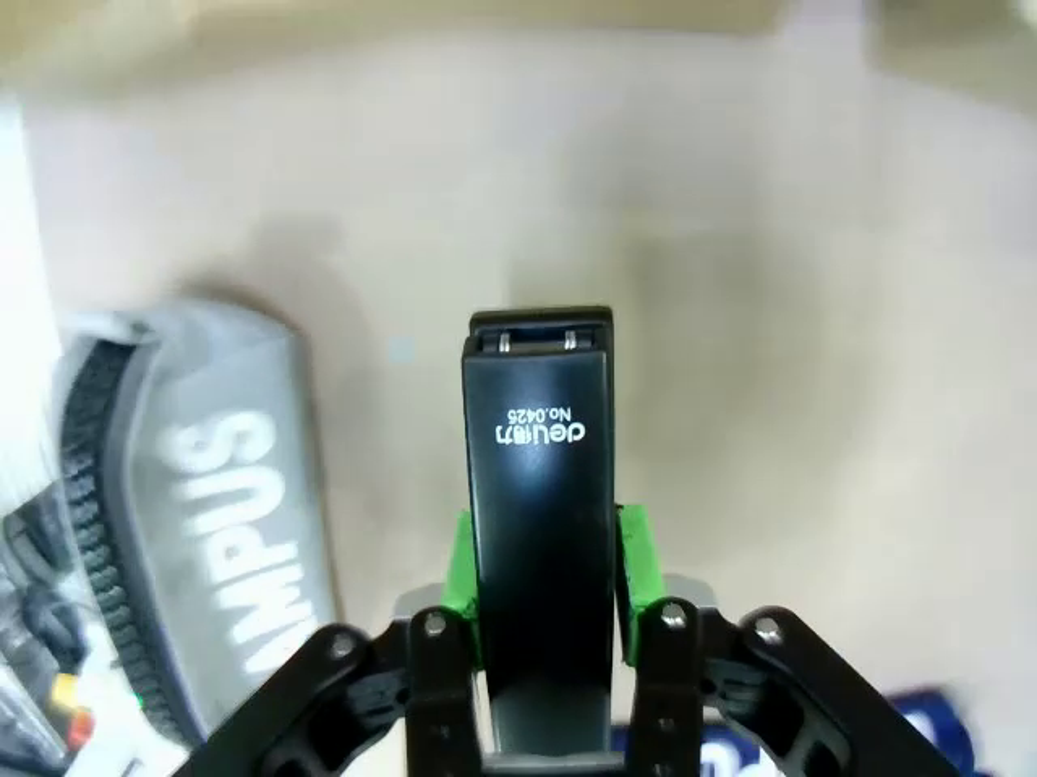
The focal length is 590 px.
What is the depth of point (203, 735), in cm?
18.0
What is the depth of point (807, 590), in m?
0.215
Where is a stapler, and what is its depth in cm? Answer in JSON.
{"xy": [538, 470], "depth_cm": 10.7}
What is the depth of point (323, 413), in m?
0.215
